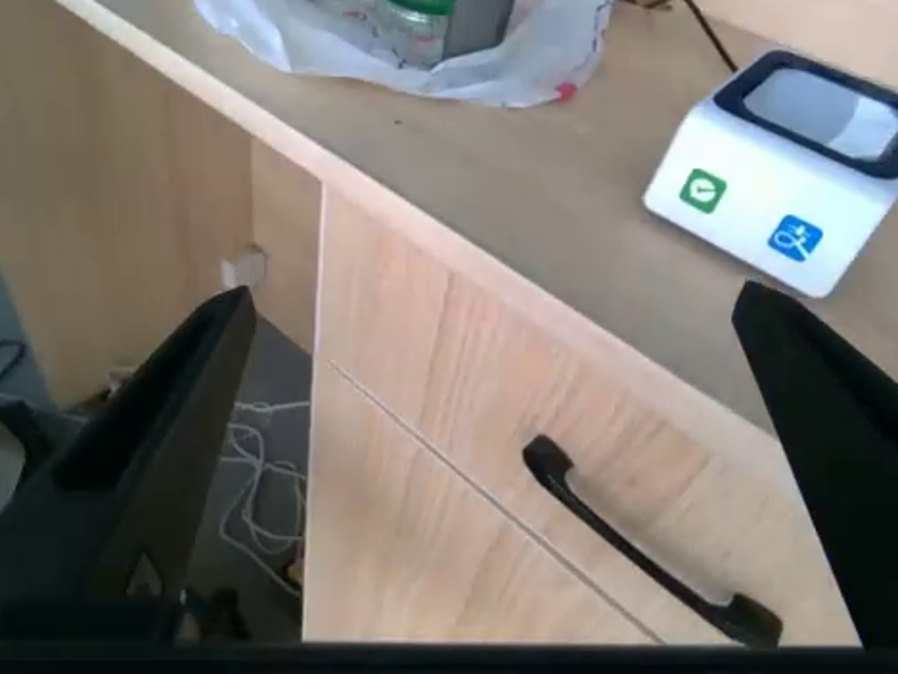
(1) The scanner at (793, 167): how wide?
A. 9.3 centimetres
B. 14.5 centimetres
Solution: A
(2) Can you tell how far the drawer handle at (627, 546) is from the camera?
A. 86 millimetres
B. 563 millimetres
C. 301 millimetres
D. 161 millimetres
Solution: C
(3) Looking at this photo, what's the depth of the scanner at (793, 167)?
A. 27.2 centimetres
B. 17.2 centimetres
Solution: A
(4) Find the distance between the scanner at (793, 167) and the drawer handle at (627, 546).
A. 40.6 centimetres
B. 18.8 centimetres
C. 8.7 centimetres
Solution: B
